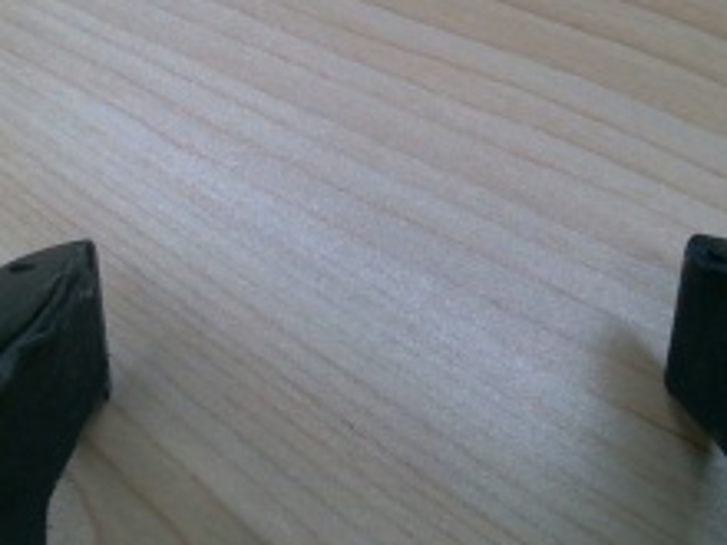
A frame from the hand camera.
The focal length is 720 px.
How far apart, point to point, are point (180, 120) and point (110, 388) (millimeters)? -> 47mm
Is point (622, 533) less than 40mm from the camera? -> no
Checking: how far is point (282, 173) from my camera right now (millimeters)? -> 118mm
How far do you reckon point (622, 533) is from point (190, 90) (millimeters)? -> 96mm
